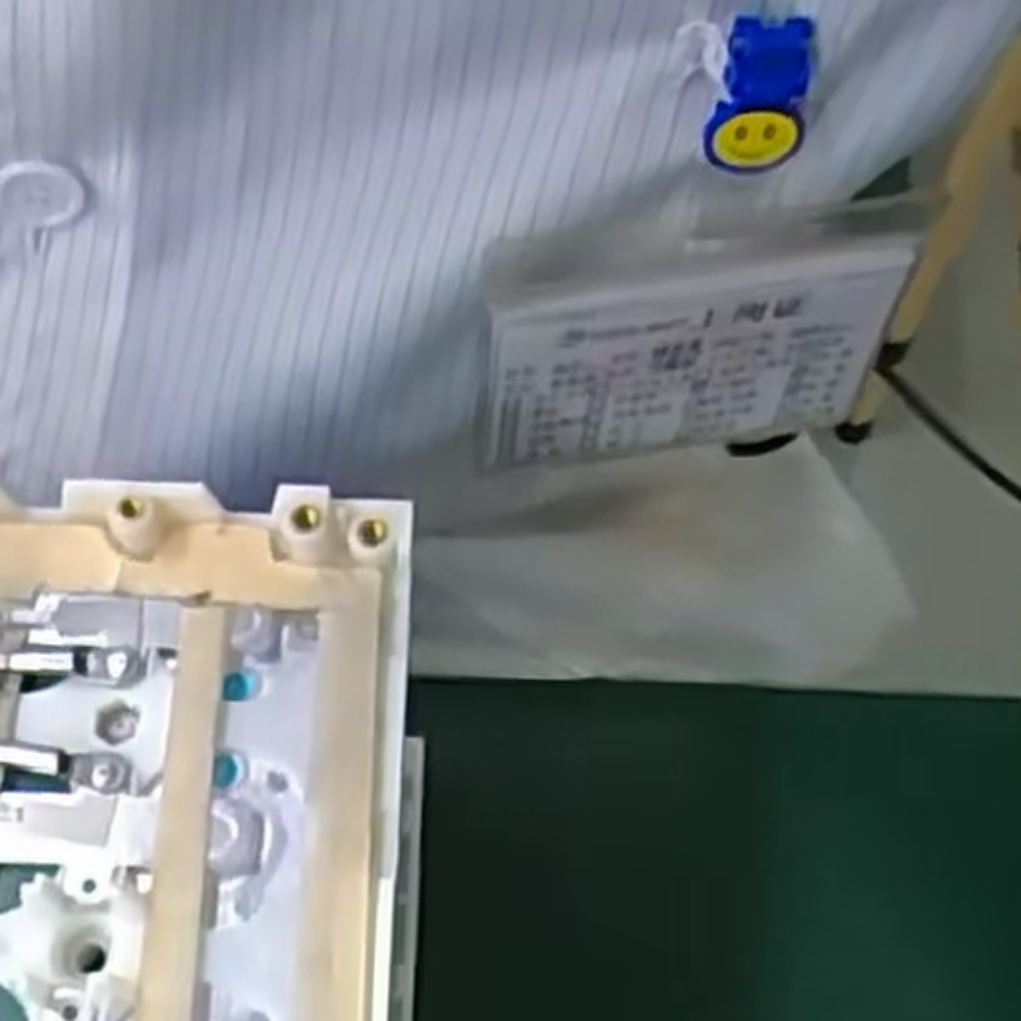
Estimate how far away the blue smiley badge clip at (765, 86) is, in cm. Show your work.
Edge pixels: (772, 18), (746, 175)
Real span: about 3.0 cm
Span in the image = sqrt((772 - 746)^2 + (175 - 18)^2) = 159 px
Focal length: about 1460 px
Depth = focal length * real span / span in the image = 1460 * 3.0 / 159 = 27.5 cm
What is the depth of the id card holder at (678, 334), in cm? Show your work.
Edge pixels: (484, 305), (916, 260)
Real span: about 10.0 cm
Span in the image = sqrt((916 - 484)^2 + (305 - 260)^2) = 434 px
Depth = focal length * real span / span in the image = 1460 * 10.0 / 434 = 33.6 cm
